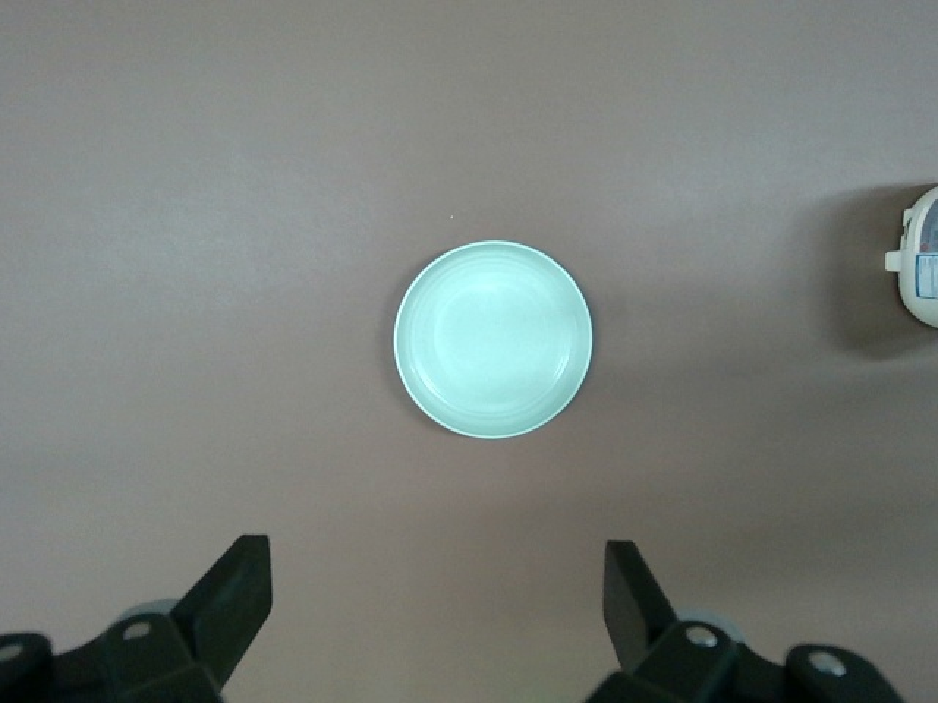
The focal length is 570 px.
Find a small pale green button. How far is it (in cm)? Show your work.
Pixel: (493, 330)
Endpoints: (423, 409), (563, 269)
Size in pixels = √((563 - 423)² + (409 - 269)²) = 198 px
Actual size ≈ 18.5 cm
Depth = focal length × actual size / size in pixels = 570 × 18.5 / 198 = 53.3 cm
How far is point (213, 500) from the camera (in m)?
0.565
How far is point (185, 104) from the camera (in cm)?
51.0
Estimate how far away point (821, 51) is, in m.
0.504
